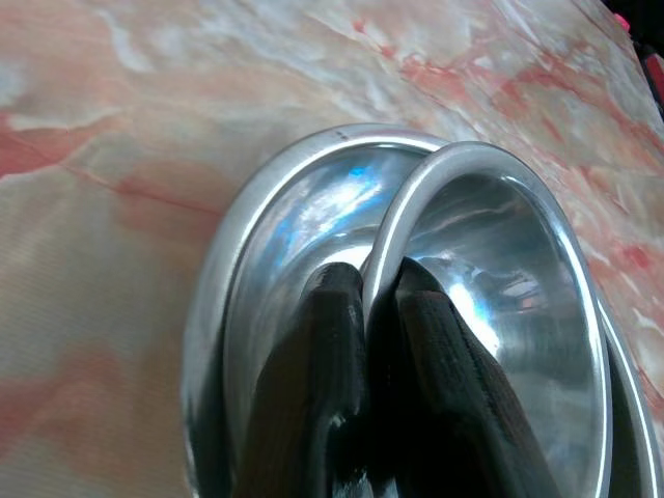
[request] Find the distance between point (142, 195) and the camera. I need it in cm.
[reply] 14.3 cm
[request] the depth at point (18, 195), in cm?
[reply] 12.4 cm
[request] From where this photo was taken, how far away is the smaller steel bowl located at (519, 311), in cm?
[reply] 15.4 cm
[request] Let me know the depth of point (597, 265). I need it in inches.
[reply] 11.5 in
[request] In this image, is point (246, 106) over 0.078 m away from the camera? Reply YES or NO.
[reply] YES
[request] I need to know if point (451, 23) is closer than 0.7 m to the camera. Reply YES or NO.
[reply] YES
